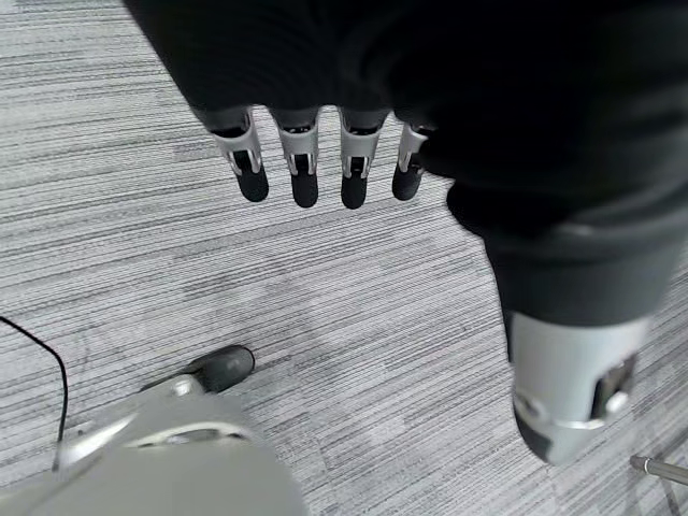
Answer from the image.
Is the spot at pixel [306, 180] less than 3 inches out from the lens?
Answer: No.
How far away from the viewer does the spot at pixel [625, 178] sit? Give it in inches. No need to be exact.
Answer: 2 inches.
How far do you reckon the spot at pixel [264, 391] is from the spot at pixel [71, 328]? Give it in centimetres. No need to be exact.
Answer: 32 centimetres.
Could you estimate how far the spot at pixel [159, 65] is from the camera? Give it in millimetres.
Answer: 642 millimetres.
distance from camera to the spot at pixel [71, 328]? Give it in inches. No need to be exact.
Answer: 21 inches.
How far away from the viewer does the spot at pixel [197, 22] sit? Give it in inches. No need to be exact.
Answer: 2 inches.
